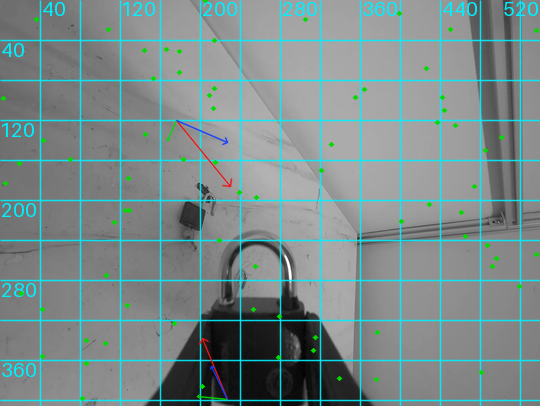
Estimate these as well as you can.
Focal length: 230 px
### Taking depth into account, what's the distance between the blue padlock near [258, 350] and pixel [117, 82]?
32.4 centimetres

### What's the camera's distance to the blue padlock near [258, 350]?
8.4 centimetres

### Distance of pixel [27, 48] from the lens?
21.0 centimetres

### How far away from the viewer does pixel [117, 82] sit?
27.1 centimetres

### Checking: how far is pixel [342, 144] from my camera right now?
58.0 centimetres

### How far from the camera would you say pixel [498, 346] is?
53.9 centimetres

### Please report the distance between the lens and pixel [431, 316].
63.3 centimetres

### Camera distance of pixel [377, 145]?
55.9 centimetres

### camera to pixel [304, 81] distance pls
48.3 centimetres

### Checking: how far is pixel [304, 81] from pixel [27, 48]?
42.4 centimetres

